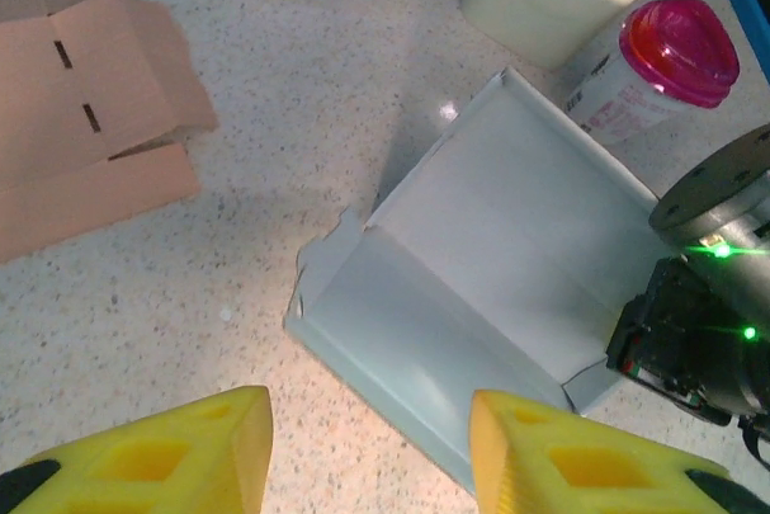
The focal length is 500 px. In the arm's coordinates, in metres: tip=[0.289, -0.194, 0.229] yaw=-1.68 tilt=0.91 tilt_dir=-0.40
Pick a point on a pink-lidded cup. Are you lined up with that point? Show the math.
Pink-lidded cup: pixel (672, 64)
Going straight down, the gripper lands at: (241, 426)
Gap right in the picture ≈ 0.271 m
Gap up in the picture ≈ 0.250 m
Picture right, in the arm's axes = (cos(yaw), sin(yaw)) = (cos(-1.68), sin(-1.68)) = (-0.109, -0.994)
Picture up, in the arm's axes = (-sin(yaw), cos(yaw)) = (0.994, -0.109)
Move = gap right × picture right + gap up × picture up = 0.271 × (-0.109, -0.994) + 0.250 × (0.994, -0.109) = (0.219, -0.297) m
Target = tip + move = (0.289, -0.194) + (0.219, -0.297) = (0.508, -0.491) m
Length of the move = √(0.219² + (-0.297)²) = 0.369 m
Lined up (within 0.02 m)? 0.369 ≥ 0.02, so no
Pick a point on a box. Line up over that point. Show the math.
Box: pixel (75, 72)
Going straight down, the gripper lands at: (241, 426)
Gap right in the picture ≈ -0.125 m
Gap up in the picture ≈ 0.203 m
Picture right, in the arm's axes = (cos(yaw), sin(yaw)) = (cos(-1.68), sin(-1.68)) = (-0.109, -0.994)
Picture up, in the arm's axes = (-sin(yaw), cos(yaw)) = (0.994, -0.109)
Move = gap right × picture right + gap up × picture up = -0.125 × (-0.109, -0.994) + 0.203 × (0.994, -0.109) = (0.215, 0.102) m
Target = tip + move = (0.289, -0.194) + (0.215, 0.102) = (0.504, -0.092) m
Length of the move = √(0.215² + 0.102²) = 0.238 m
Lined up before the move (within 0.02 m)? 0.238 ≥ 0.02, so no
